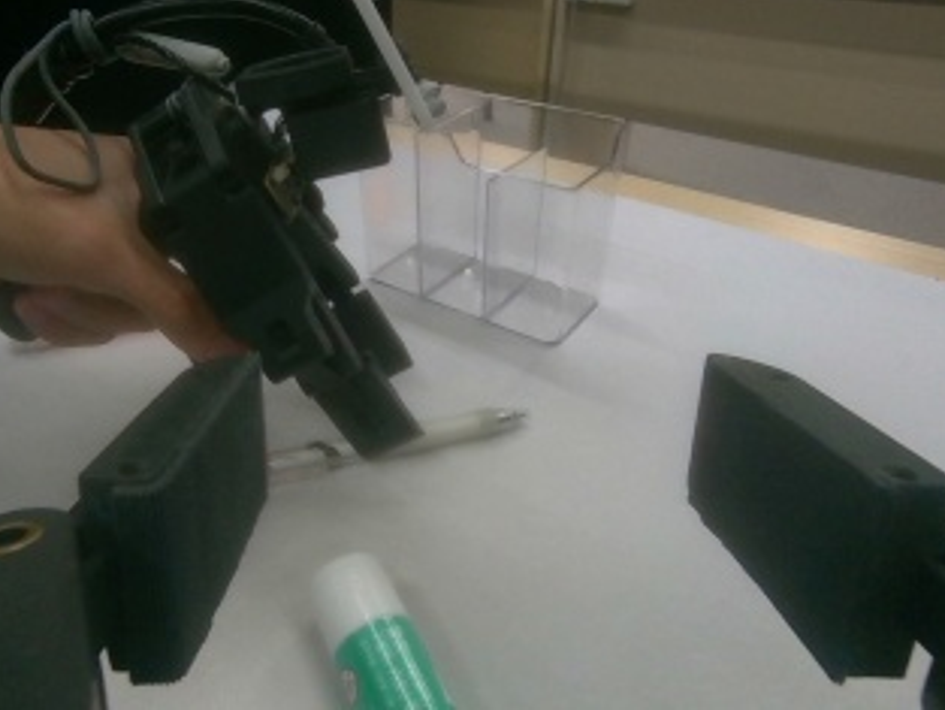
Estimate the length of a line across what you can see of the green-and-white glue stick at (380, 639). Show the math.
True size ≈ 2.4 cm
Opposite edges: (334, 663), (412, 624)
Apparent size = sqrt((412 - 334)^2 + (663 - 624)^2) = 87 px
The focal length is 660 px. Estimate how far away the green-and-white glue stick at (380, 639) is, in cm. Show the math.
Depth = focal length * true size / apparent size = 660 * 2.4 / 87 = 18.2 cm
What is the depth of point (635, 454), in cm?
27.5
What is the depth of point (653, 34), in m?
1.624
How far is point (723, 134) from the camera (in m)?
1.636
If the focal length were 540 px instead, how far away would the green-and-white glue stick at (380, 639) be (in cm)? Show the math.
Depth = focal length * true size / apparent size = 540 * 2.4 / 87 = 14.9 cm
